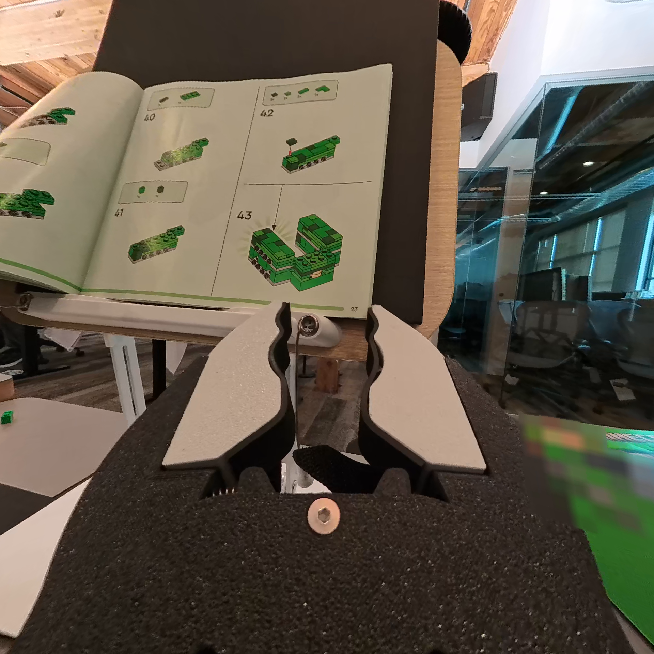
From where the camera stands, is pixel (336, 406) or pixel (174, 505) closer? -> Pixel (174, 505).
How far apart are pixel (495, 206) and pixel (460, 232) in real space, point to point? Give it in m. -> 0.47 m.
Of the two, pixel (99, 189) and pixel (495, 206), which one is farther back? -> Pixel (495, 206).
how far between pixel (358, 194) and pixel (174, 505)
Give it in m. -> 0.17 m.
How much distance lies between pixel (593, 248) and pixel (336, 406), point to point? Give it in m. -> 4.87 m.
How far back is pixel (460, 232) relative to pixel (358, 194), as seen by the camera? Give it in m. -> 3.41 m.
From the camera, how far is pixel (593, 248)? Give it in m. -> 4.20 m.
